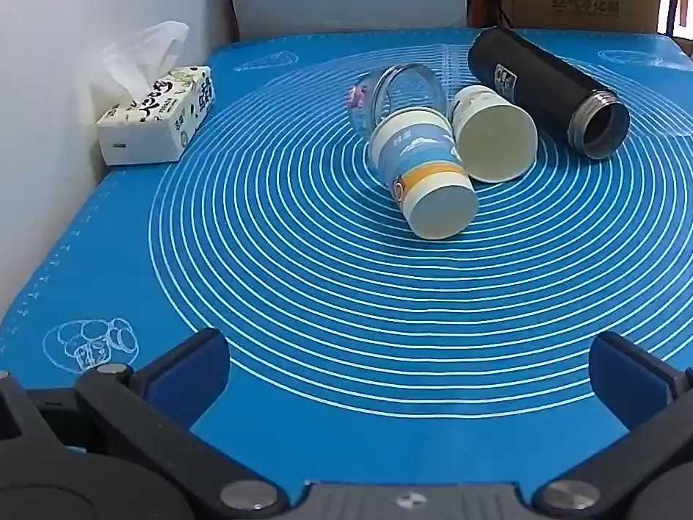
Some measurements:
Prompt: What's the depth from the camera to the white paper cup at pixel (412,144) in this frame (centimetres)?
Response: Close to 39.6 cm.

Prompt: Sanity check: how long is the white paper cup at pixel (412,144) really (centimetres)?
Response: around 10.4 cm

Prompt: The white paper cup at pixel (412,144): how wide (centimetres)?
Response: I'd estimate 5.5 cm.

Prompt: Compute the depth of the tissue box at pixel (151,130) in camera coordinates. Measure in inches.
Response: It's 18.9 in away.

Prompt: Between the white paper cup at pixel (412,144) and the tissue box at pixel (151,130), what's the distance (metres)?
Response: Best guess: 0.267 m.

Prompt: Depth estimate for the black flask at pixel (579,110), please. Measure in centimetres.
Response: The camera is 44.2 cm from the black flask at pixel (579,110).

